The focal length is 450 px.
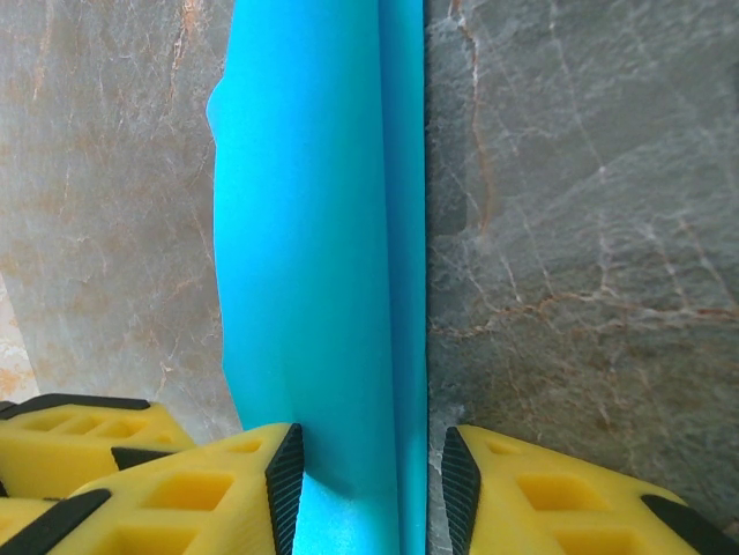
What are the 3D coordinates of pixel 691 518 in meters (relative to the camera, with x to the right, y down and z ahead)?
(0.042, 0.032, 0.059)

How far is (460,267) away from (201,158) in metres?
0.092

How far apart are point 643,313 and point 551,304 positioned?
0.013 meters

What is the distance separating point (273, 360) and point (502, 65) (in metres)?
0.067

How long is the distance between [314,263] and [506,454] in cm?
4.7

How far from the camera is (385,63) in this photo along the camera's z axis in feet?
0.245

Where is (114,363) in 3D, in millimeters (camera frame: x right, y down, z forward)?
(-151, 52, 261)

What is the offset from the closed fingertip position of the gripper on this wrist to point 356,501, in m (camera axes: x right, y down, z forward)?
(-0.004, 0.013, 0.002)

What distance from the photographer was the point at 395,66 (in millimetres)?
75

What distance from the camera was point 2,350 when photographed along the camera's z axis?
1.836ft

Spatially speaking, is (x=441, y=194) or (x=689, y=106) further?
(x=441, y=194)

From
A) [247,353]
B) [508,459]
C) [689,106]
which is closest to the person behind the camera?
[689,106]

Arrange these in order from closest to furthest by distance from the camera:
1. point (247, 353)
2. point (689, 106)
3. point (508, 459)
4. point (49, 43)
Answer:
point (689, 106) → point (508, 459) → point (247, 353) → point (49, 43)

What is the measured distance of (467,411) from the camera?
0.088 meters

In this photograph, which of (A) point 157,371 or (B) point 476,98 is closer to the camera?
(B) point 476,98

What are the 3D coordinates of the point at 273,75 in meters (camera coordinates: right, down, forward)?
(-0.019, -0.038, 0.085)

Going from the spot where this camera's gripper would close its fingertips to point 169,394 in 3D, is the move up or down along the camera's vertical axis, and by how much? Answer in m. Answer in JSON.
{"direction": "down", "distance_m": 0.021}

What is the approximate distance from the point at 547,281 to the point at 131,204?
17.2 centimetres

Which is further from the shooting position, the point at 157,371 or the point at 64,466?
the point at 157,371

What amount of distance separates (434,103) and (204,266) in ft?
0.339

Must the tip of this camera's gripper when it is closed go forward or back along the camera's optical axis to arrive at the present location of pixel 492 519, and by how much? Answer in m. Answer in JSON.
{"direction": "back", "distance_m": 0.032}

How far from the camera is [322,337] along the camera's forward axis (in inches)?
3.41

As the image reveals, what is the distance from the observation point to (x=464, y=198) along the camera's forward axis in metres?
0.077

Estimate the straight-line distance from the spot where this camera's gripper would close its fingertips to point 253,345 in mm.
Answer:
33

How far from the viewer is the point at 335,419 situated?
9.0 centimetres

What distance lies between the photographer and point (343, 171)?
0.079 metres

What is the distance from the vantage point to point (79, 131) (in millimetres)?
206
